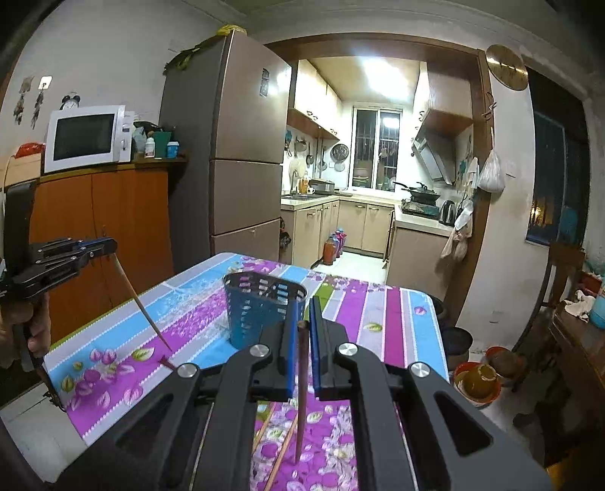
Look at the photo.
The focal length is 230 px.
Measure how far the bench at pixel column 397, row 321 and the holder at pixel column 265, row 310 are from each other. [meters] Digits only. 0.351
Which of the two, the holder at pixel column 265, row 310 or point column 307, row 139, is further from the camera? point column 307, row 139
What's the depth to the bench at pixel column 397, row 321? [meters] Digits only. 0.524
